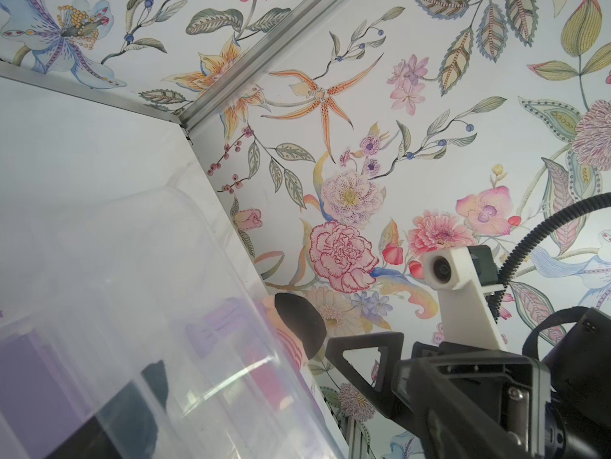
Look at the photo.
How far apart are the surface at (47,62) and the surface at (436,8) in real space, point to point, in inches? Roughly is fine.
I get 24 inches.
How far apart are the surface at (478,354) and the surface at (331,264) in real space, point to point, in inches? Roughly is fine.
I get 17 inches.
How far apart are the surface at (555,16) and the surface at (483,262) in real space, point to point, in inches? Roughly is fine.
I get 19 inches.
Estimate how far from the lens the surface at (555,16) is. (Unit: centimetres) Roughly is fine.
Roughly 46 centimetres.
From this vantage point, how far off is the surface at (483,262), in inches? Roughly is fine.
Depth: 9 inches.
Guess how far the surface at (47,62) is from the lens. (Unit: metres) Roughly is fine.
Roughly 0.33 metres.
